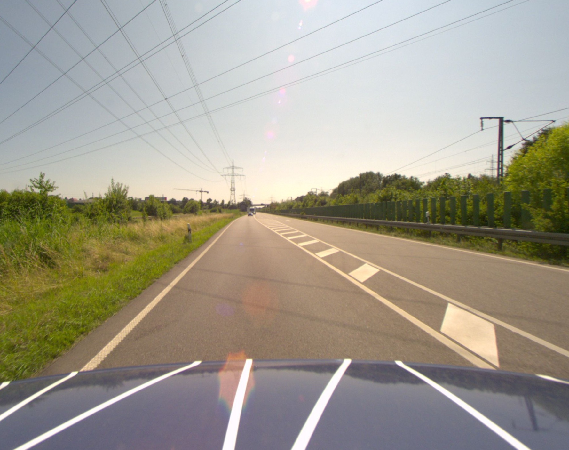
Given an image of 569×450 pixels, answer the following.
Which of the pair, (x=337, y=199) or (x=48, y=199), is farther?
(x=337, y=199)

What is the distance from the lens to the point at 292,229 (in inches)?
916

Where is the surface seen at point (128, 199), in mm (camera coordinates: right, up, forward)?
(-17562, 2826, 30351)

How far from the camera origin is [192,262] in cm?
944

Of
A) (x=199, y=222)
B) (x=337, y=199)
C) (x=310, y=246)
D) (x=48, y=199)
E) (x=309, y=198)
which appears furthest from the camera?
(x=309, y=198)

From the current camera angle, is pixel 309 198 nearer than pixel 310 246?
No

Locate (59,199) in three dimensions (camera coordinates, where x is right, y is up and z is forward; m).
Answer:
(-15.36, 1.71, 17.92)

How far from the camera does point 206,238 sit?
53.8 feet

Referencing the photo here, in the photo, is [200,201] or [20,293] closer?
[20,293]

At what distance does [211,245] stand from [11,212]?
39.3 feet

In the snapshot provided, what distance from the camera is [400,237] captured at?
52.7 feet

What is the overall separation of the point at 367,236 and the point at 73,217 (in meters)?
21.3

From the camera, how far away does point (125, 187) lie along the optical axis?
98.0 feet

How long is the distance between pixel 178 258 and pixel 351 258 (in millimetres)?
5779

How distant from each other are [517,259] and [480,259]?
86 centimetres

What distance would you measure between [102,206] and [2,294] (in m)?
23.1

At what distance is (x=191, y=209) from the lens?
220ft

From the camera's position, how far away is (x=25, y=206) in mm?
15671

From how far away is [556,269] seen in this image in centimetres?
819

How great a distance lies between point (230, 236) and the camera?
18343 mm

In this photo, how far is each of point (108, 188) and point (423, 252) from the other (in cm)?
3072

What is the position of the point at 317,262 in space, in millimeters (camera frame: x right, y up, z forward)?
(973, -1183, 9628)

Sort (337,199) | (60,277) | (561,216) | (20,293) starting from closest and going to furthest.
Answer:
(20,293)
(60,277)
(561,216)
(337,199)
